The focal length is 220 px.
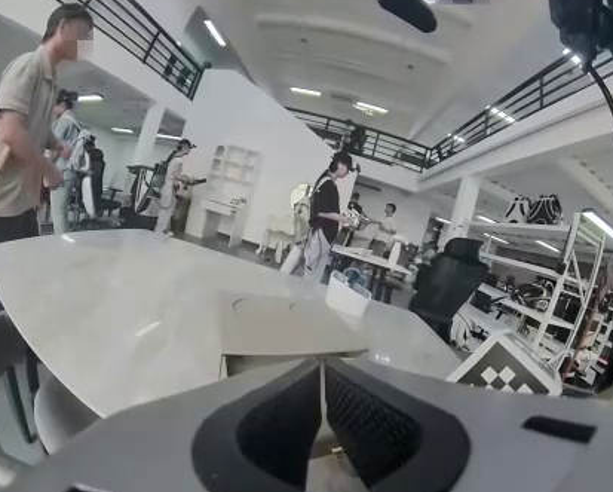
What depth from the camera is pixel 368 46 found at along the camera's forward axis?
14.949ft

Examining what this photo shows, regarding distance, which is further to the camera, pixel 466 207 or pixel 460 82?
pixel 460 82

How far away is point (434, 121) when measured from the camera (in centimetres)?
576.2

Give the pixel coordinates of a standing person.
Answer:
[23,122]

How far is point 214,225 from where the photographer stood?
171.98 inches

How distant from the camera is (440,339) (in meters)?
0.564

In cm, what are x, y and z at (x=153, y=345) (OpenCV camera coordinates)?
(-22.9, 14.8, 28.4)

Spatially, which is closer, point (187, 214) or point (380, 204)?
point (187, 214)

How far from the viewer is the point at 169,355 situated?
0.910 ft

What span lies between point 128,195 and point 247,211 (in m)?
2.143

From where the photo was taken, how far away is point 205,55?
561.8 centimetres

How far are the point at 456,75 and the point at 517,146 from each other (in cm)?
367.5

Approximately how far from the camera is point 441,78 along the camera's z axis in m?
4.583

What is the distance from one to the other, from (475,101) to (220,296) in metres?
7.062

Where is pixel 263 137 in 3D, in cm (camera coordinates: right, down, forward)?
(-88.3, -218.3, 420.4)

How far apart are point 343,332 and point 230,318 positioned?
0.666 ft

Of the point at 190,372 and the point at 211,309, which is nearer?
the point at 190,372

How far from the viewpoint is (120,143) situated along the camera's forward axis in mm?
6023
